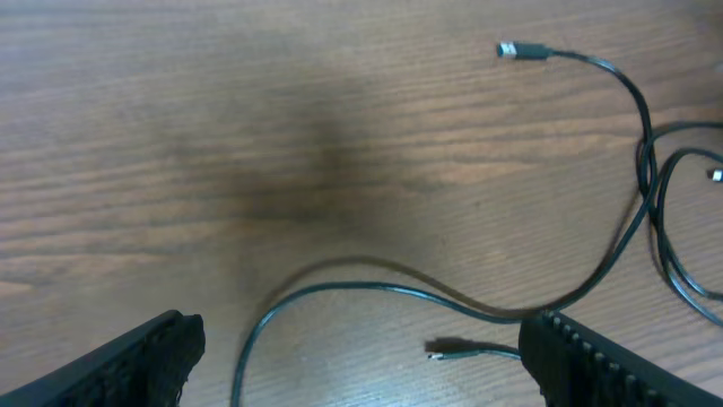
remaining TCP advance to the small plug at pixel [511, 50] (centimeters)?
Still 25 centimeters.
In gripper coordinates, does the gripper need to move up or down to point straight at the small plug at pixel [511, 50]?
It's up.
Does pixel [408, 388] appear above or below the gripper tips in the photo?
In the photo, pixel [408, 388] is below the gripper tips.
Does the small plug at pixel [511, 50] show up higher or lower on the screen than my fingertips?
In the camera image, the small plug at pixel [511, 50] appears higher than the fingertips.
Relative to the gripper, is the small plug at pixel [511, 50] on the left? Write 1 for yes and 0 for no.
0
